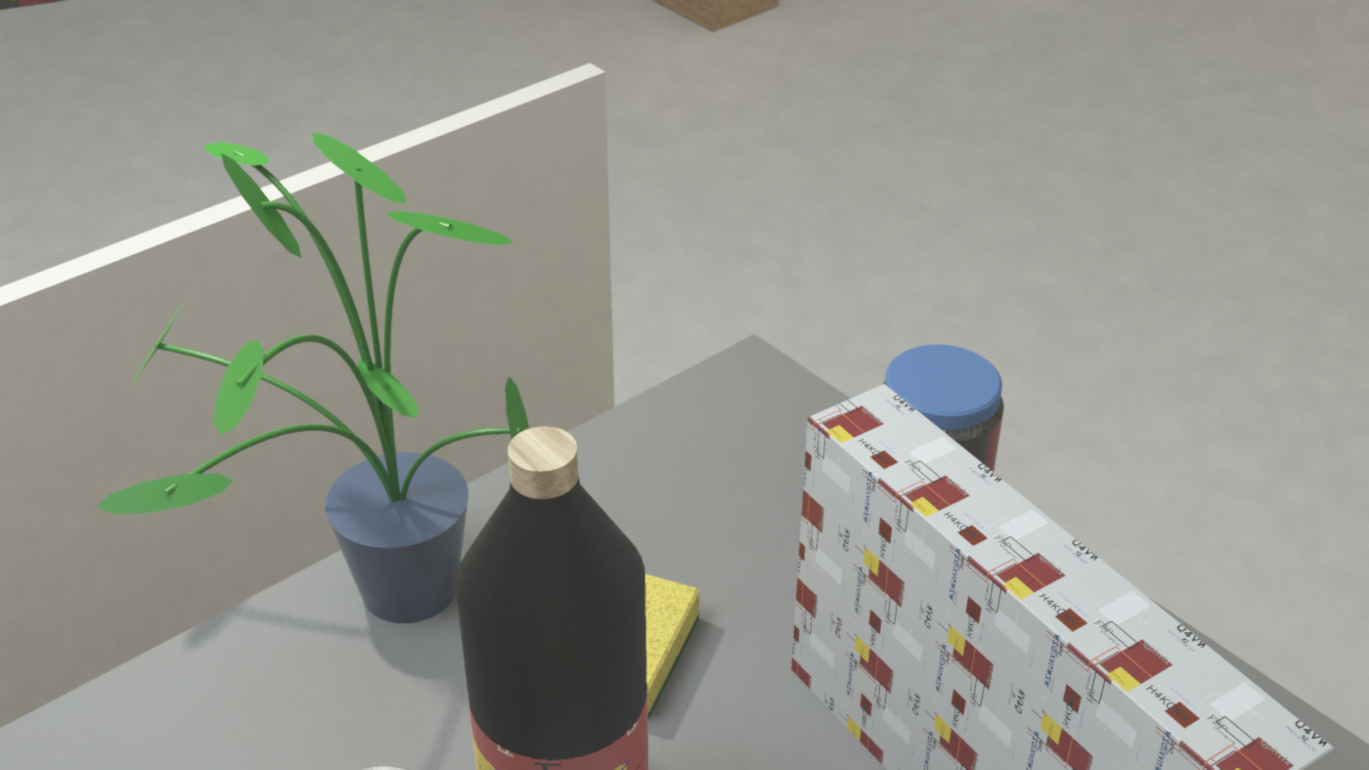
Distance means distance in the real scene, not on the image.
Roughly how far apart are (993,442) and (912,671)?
0.22m

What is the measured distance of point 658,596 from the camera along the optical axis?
3.391 ft

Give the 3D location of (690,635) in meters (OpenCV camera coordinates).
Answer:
(0.004, 0.160, 1.044)

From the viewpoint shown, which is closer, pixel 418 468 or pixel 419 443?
pixel 418 468

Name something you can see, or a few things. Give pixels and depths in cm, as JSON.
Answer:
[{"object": "bottle", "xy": [553, 623], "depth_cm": 72.4}]

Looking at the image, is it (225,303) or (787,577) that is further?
(225,303)

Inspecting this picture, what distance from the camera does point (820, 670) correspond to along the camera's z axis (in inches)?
38.94

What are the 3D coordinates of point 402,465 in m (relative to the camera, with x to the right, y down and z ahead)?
(-0.181, 0.052, 1.053)

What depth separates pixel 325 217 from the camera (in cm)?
121.6

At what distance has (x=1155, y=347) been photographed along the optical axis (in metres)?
2.36

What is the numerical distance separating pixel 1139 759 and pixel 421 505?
0.47 m

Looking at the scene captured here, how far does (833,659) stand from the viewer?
0.97m

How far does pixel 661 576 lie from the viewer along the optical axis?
3.570 ft

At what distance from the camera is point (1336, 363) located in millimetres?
2334

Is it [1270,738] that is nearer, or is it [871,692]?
[1270,738]

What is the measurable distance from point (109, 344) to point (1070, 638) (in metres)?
0.71

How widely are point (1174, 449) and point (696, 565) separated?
1266mm

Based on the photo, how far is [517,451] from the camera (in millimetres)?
710
